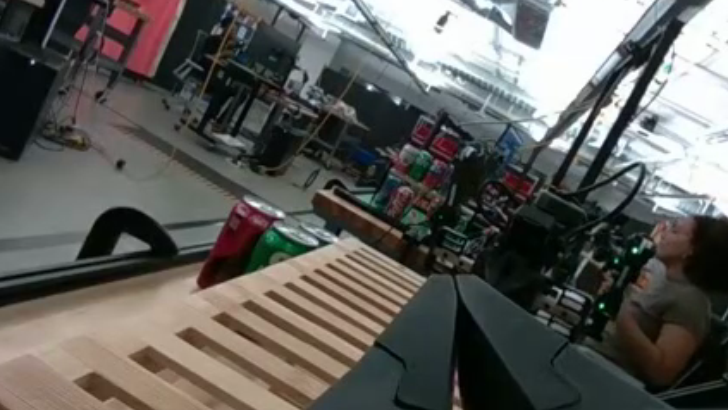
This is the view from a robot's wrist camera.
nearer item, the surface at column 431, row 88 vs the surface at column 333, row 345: surface at column 333, row 345
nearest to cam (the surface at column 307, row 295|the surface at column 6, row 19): surface at column 307, row 295
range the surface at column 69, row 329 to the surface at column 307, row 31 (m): 5.5
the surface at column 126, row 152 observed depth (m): 4.4
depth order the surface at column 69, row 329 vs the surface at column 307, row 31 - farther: surface at column 307, row 31
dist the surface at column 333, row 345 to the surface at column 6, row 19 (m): 4.1
